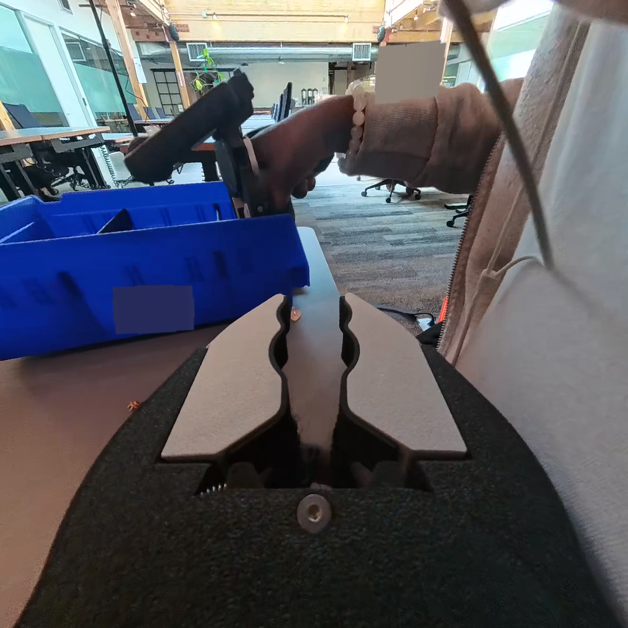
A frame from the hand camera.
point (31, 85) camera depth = 14.3 ft
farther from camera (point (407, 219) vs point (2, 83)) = point (2, 83)
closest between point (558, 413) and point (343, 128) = point (558, 413)
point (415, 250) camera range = 7.1 ft
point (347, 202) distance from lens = 10.9 ft
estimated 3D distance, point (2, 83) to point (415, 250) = 19.6 ft
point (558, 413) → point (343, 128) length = 0.9 ft
